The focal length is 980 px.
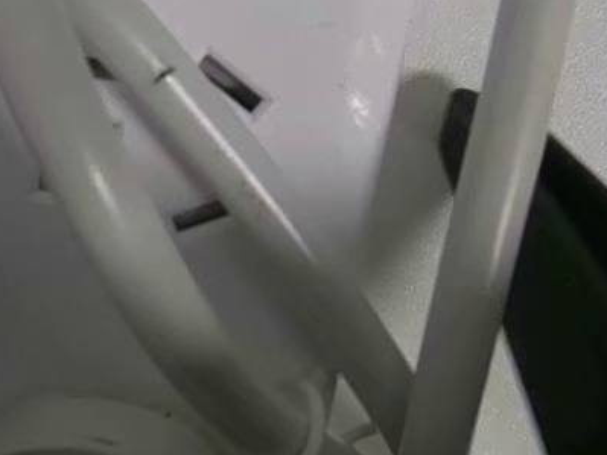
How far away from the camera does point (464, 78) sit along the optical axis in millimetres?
135

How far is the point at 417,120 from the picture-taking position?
135 mm

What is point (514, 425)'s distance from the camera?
0.15 metres

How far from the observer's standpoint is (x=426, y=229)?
0.14m

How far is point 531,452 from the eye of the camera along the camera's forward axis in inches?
6.03

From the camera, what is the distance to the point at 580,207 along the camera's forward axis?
0.11m

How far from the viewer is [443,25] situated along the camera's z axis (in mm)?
133
